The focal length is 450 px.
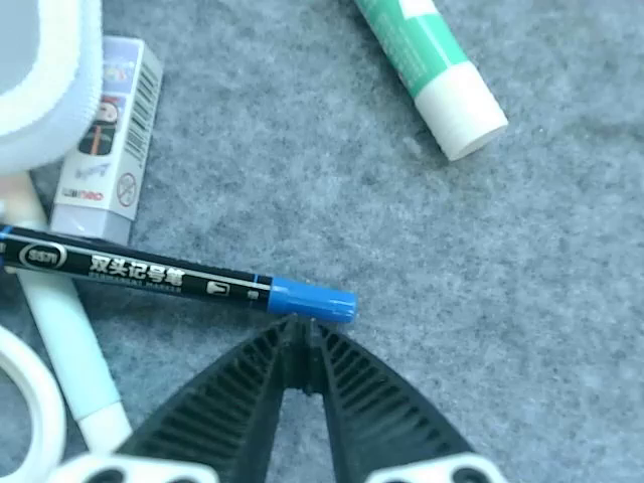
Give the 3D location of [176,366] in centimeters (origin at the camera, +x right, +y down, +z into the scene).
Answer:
(-4.6, 3.7, 13.4)

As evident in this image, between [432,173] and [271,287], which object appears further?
[432,173]

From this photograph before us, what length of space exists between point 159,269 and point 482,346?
0.314 feet

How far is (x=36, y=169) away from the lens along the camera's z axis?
0.462ft

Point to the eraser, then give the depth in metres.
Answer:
(106, 141), 0.127 metres

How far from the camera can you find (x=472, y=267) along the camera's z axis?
5.54 inches

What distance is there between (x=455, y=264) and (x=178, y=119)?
0.098m

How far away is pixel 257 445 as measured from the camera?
0.090 m

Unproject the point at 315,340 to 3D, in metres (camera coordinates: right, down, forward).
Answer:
(-0.005, 0.025, 0.116)

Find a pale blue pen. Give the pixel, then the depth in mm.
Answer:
[59,331], 127 mm

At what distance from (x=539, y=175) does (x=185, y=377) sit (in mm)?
126

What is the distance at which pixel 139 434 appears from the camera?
0.274 feet

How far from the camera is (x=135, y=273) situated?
11.9 cm

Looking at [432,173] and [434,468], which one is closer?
[434,468]

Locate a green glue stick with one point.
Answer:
[434,61]

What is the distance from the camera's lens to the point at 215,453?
8.1 centimetres

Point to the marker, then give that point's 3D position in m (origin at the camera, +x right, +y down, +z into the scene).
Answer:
[171, 275], at (-0.043, 0.009, 0.120)

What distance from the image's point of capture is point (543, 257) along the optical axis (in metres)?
0.142

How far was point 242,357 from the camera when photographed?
0.354 feet

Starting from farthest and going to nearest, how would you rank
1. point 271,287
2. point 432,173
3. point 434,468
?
1. point 432,173
2. point 271,287
3. point 434,468

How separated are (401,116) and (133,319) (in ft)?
0.343
